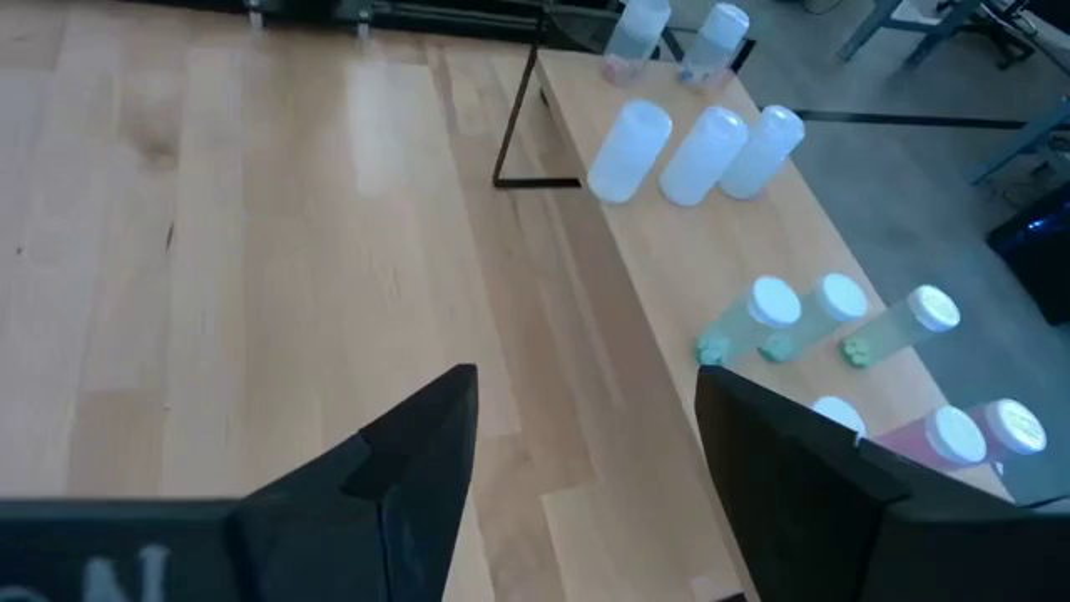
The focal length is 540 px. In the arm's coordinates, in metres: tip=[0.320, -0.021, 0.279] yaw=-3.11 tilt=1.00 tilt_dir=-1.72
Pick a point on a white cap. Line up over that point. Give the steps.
White cap: at (953, 433)
Going straight down, the gripper lands at: (431, 582)
Gap right in the picture: about 0.215 m
Gap up in the picture: about 0.043 m
Picture right, in the arm's axes = (cos(yaw), sin(yaw)) = (cos(-3.11), sin(-3.11)) = (-1.000, -0.032)
Picture up, in the arm's axes = (-sin(yaw), cos(yaw)) = (0.032, -1.000)
Move = gap right * picture right + gap up * picture up = 0.215 * (-1.000, -0.032) + 0.043 * (0.032, -1.000) = (-0.214, -0.050) m
New position = tip + move = (0.320, -0.021) + (-0.214, -0.050) = (0.106, -0.071) m
Distance to move = sqrt((-0.214)^2 + (-0.050)^2) = 0.220 m
Lined up to begin with (within 0.02 m)? 0.220 >= 0.02, so no
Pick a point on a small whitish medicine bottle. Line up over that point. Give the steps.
Small whitish medicine bottle: at (763, 311)
Going straight down, the gripper lands at: (431, 582)
Gap right in the picture: about 0.126 m
Gap up in the picture: about 0.095 m
Picture right, in the arm's axes = (cos(yaw), sin(yaw)) = (cos(-3.11), sin(-3.11)) = (-1.000, -0.032)
Picture up, in the arm's axes = (-sin(yaw), cos(yaw)) = (0.032, -1.000)
Move = gap right * picture right + gap up * picture up = 0.126 * (-1.000, -0.032) + 0.095 * (0.032, -1.000) = (-0.123, -0.099) m
New position = tip + move = (0.320, -0.021) + (-0.123, -0.099) = (0.197, -0.120) m
Distance to move = sqrt((-0.123)^2 + (-0.099)^2) = 0.158 m
Lined up to begin with (within 0.02 m)? 0.158 >= 0.02, so no
